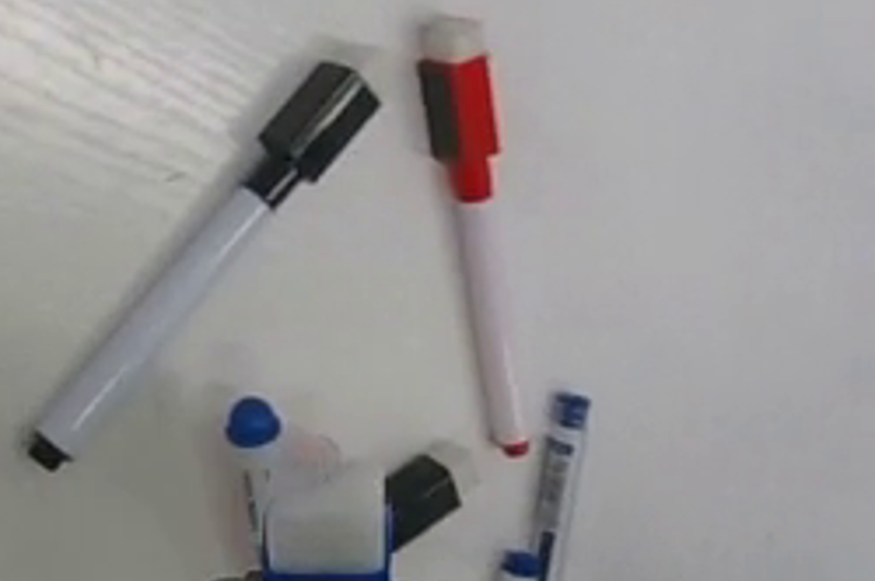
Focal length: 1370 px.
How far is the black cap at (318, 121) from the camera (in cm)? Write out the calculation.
Real size ≈ 3.2 cm
Endpoints: (259, 193), (358, 75)
Apparent size = √((358 - 259)² + (193 - 75)²) = 154 px
Distance = focal length · real size / apparent size = 1370 · 3.2 / 154 = 28.5 cm
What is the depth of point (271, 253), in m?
0.300
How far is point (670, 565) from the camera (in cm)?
41.7
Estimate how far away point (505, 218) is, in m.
0.335
